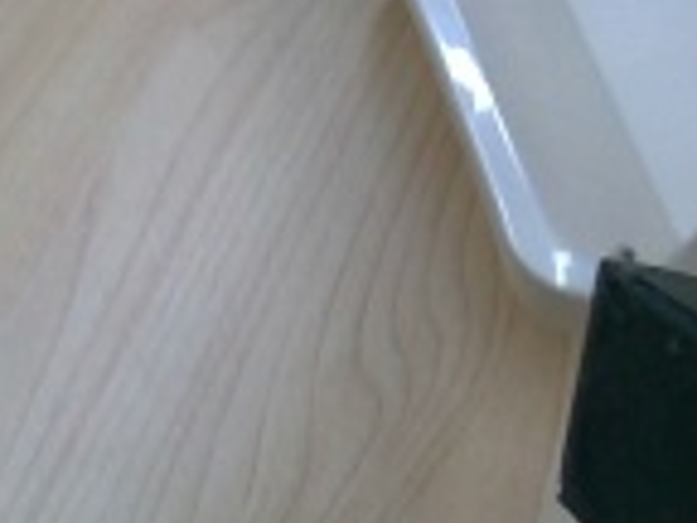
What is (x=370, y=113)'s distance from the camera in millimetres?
240

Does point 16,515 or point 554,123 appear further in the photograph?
point 554,123

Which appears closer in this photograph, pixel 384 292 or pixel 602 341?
pixel 602 341

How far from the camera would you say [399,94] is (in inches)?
9.52

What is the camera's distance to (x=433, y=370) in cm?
21.4

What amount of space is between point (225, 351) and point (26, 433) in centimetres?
4.6

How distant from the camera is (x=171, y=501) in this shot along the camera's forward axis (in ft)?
0.673

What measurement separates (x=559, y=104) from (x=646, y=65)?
0.065ft

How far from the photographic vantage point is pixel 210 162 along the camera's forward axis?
0.238m

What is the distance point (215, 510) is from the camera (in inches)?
8.02

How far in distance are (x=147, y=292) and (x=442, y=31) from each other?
0.271 ft

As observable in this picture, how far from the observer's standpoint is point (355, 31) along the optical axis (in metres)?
0.250

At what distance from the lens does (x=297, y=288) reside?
0.733 feet

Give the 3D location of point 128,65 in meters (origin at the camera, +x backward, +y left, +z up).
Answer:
(-0.252, 0.053, 0.047)

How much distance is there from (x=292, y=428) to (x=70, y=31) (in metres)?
0.118

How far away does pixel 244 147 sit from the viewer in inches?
9.41

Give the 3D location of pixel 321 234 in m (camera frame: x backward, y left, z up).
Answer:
(-0.228, 0.006, 0.005)

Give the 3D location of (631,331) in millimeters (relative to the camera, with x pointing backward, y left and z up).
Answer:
(-98, -24, -6)

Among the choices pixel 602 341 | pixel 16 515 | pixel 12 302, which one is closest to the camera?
pixel 602 341

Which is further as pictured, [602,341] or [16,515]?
[16,515]

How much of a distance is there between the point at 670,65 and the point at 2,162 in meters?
0.147

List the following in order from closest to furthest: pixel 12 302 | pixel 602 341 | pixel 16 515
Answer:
pixel 602 341
pixel 16 515
pixel 12 302

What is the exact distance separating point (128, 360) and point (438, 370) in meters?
0.063
